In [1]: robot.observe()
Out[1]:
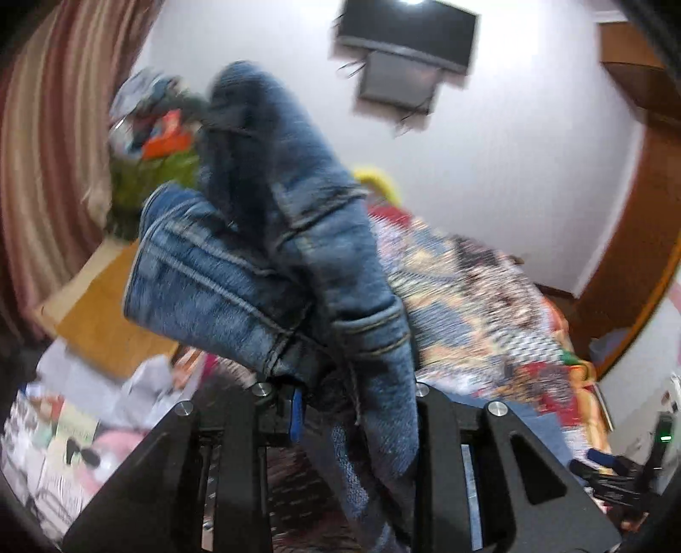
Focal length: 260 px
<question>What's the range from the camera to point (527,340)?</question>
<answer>47.6 cm</answer>
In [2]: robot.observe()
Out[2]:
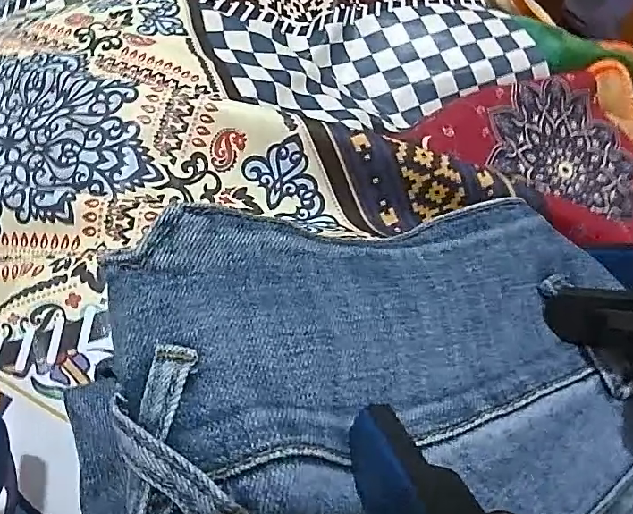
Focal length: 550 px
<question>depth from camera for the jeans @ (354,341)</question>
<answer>13.7 cm</answer>
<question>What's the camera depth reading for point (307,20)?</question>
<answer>35.1 cm</answer>
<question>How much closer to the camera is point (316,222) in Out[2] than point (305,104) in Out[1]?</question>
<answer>97.9 cm</answer>
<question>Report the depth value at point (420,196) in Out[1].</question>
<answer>147.4 cm</answer>
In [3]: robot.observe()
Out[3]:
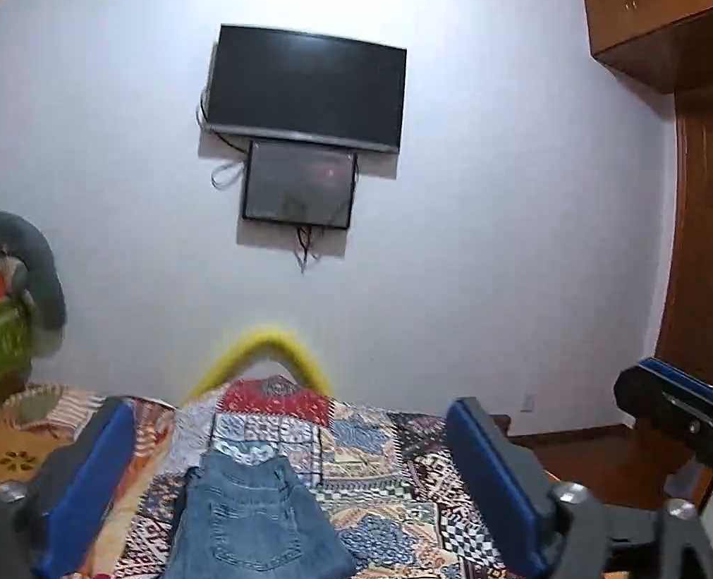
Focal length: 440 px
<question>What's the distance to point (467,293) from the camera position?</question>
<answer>182.6 cm</answer>
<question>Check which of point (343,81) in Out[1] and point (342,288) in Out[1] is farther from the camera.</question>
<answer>point (343,81) in Out[1]</answer>
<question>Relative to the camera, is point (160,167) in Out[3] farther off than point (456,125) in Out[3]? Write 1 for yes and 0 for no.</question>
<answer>0</answer>
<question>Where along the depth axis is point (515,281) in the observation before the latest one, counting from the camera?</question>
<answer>17.6 cm</answer>
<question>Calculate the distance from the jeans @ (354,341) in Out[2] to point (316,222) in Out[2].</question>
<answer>9.9 cm</answer>
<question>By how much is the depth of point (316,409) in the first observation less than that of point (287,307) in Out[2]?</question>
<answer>4.1 cm</answer>
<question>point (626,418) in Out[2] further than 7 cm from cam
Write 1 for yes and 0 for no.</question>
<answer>1</answer>
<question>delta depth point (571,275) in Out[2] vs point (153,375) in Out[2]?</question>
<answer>6.9 cm</answer>
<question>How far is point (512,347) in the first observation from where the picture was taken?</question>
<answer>47.9 cm</answer>
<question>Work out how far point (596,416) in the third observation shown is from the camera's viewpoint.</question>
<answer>216.6 cm</answer>
